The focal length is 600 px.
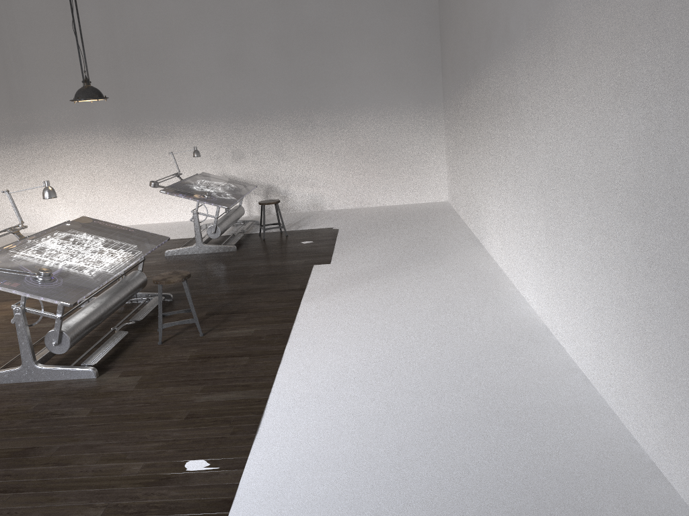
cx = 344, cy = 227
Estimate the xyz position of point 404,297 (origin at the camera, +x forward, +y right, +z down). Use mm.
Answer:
(5555, 555, 657)

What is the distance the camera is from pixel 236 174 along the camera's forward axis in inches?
411

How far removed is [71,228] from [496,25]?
14.5 ft

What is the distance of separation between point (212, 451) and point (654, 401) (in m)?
2.28

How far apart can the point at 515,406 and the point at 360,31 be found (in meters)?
7.71

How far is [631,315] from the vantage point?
118 inches

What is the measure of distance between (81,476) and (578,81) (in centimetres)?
354

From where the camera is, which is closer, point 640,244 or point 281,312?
point 640,244

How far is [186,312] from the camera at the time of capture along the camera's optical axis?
17.2ft

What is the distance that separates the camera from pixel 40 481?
123 inches

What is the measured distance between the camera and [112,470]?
318cm

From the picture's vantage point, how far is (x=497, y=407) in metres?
3.48

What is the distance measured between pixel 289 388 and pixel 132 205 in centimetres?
764

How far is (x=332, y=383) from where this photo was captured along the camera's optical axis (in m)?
3.96

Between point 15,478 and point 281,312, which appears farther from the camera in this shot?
point 281,312

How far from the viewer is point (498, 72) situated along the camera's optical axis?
5.62 meters

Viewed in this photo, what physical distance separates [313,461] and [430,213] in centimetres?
665

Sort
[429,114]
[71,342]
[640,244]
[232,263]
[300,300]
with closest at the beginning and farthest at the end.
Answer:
[640,244]
[71,342]
[300,300]
[232,263]
[429,114]

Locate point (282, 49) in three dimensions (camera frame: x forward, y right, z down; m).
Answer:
(9.97, -1.04, -2.97)

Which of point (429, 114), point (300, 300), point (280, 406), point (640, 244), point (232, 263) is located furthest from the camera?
point (429, 114)

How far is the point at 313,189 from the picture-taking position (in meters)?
10.4

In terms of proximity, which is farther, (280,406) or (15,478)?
(280,406)

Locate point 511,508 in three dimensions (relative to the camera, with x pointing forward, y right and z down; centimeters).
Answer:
(263, 74, 125)
